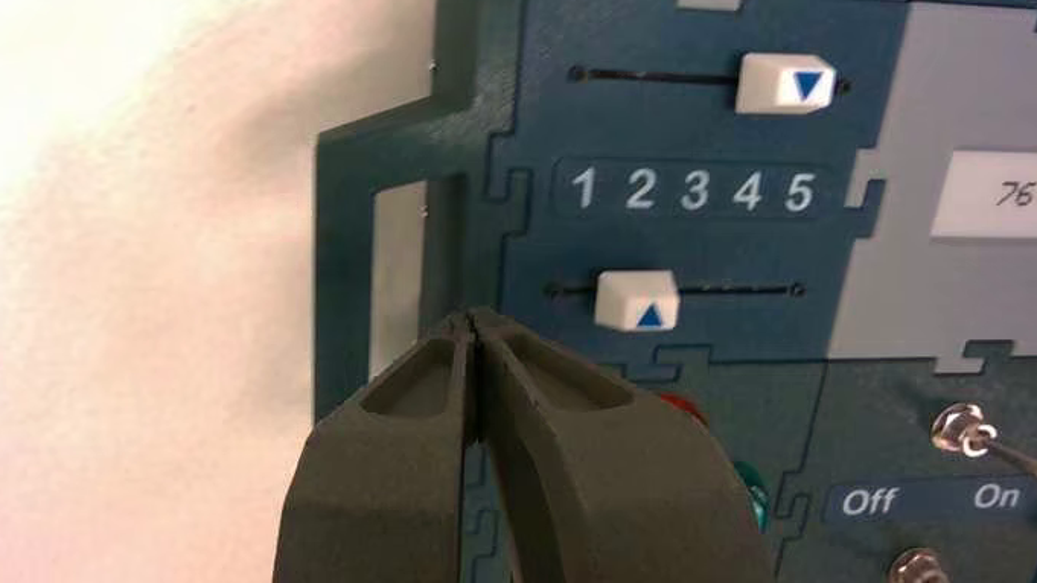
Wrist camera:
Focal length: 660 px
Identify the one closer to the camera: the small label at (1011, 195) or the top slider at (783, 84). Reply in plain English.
The top slider is closer.
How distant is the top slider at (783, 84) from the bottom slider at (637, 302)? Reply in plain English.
My estimate is 0.060 m.
